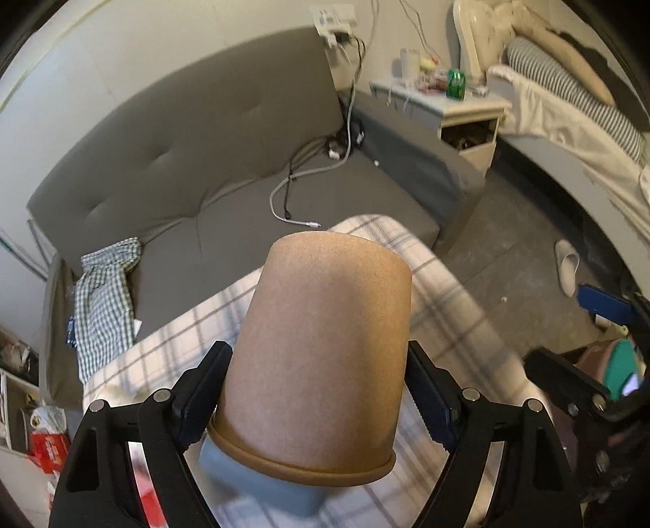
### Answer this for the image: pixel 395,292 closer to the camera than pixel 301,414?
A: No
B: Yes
A

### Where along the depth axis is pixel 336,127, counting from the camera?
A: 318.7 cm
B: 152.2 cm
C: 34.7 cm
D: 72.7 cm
D

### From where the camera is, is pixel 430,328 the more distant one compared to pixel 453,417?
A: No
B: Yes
B

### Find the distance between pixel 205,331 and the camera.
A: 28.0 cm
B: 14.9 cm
A

